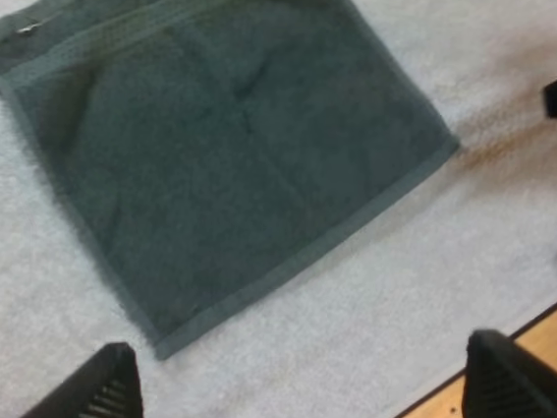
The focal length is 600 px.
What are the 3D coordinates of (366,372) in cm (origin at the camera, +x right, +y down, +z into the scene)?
(6.2, 11.4, 41.8)

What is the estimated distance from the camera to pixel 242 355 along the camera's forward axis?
0.401 m

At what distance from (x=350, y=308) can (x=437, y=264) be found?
0.269 ft

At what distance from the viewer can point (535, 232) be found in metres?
0.493

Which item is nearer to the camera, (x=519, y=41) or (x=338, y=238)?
(x=338, y=238)

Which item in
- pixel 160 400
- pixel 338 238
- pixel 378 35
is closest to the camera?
pixel 160 400

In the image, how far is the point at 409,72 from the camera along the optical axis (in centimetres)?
51.6

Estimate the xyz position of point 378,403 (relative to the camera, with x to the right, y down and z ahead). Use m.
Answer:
(0.069, 0.135, 0.413)

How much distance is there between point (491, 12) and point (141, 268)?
399 millimetres

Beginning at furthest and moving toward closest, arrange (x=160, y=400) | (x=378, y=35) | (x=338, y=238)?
(x=378, y=35) > (x=338, y=238) > (x=160, y=400)

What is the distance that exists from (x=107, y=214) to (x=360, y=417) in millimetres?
221

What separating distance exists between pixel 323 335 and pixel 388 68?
23.6 centimetres

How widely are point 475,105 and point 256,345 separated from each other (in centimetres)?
28.4

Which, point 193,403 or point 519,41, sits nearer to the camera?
point 193,403

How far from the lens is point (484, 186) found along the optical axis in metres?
0.495

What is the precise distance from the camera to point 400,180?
1.563 ft

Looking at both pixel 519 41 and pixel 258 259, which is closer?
pixel 258 259

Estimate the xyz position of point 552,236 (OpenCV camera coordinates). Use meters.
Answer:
(0.226, 0.023, 0.496)

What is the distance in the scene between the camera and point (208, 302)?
0.407 metres

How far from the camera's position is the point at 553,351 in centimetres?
45.9

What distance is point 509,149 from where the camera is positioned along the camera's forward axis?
515 mm

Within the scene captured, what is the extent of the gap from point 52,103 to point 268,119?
0.157m

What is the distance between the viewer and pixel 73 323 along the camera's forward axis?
0.383m
